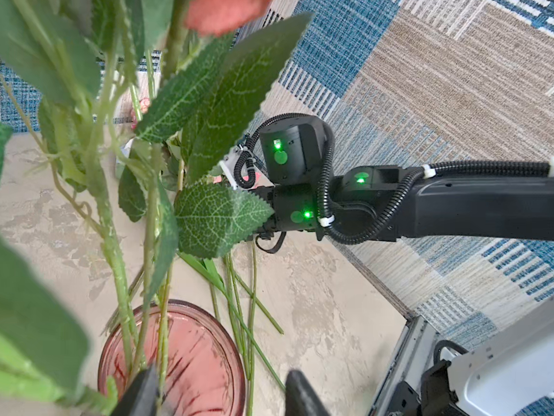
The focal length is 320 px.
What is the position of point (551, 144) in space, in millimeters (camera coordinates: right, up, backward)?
(439, 98, -616)

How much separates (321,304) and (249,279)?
0.513 feet

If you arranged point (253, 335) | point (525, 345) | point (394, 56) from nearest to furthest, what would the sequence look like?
point (525, 345), point (253, 335), point (394, 56)

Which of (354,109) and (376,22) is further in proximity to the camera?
(354,109)

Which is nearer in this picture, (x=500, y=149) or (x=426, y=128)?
(x=500, y=149)

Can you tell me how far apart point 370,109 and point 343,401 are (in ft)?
1.763

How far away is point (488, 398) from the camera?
16.49 inches

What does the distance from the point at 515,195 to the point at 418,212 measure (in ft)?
0.248

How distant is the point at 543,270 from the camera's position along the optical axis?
2.193 feet

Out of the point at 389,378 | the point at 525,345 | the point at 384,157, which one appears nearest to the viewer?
the point at 525,345

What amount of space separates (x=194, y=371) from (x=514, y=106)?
65.7 cm

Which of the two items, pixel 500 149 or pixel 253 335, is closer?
pixel 253 335

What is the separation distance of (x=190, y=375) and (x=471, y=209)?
293mm

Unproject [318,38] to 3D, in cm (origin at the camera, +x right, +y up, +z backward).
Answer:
(8.7, 36.5, -76.7)

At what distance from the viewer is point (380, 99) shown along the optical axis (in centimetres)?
73.2

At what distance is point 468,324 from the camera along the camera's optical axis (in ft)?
2.496

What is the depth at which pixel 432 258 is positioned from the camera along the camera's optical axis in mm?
761

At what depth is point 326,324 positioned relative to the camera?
0.620 meters

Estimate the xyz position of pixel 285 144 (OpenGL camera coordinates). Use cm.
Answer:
(0.6, 6.5, -36.2)

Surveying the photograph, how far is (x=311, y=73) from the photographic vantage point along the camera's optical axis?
79.7 cm

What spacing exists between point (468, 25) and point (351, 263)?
1.618ft

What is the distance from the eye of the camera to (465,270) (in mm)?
735

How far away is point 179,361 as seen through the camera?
0.247 m
